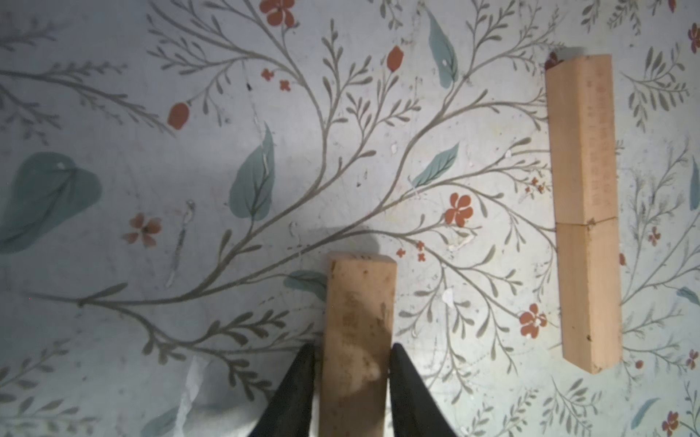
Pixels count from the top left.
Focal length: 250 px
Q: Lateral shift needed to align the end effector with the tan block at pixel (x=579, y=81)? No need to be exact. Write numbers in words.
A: Right by ten centimetres
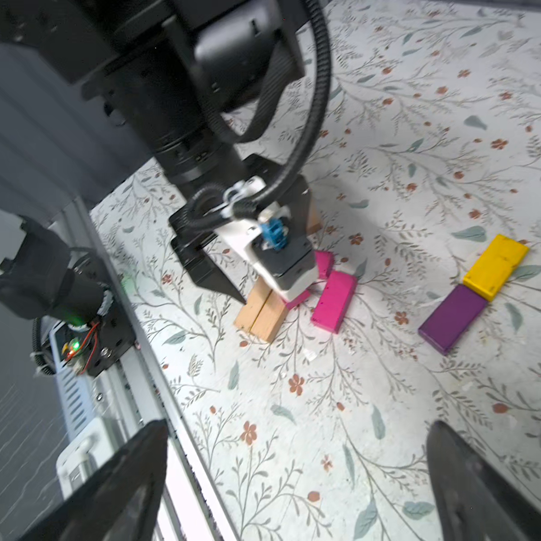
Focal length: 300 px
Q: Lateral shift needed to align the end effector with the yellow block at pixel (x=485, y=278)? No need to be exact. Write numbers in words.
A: Right by seventeen centimetres
